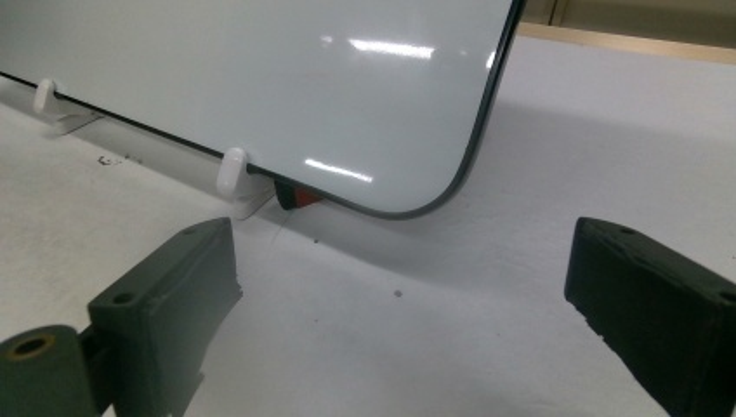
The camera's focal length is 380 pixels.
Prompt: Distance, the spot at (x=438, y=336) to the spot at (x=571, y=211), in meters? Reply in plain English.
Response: As the crow flies, the spot at (x=438, y=336) to the spot at (x=571, y=211) is 0.096 meters.

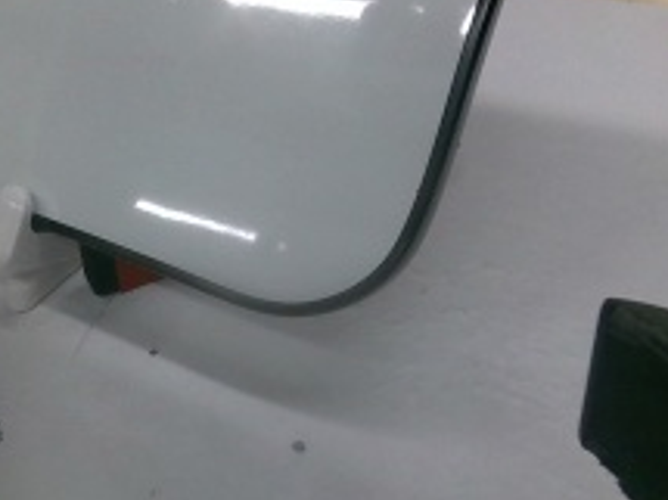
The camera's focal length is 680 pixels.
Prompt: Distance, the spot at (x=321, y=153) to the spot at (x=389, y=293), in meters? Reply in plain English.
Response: As the crow flies, the spot at (x=321, y=153) to the spot at (x=389, y=293) is 0.059 meters.

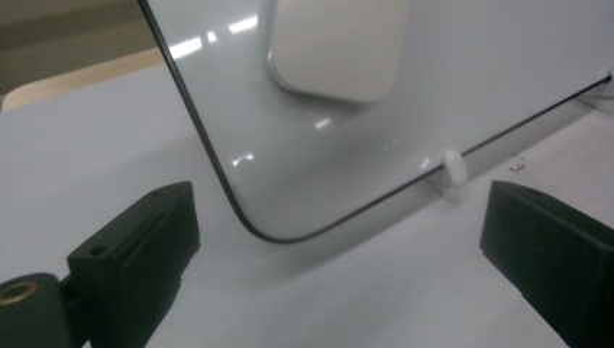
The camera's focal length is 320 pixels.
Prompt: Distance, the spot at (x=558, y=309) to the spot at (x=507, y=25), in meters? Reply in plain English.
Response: As the crow flies, the spot at (x=558, y=309) to the spot at (x=507, y=25) is 0.197 meters.

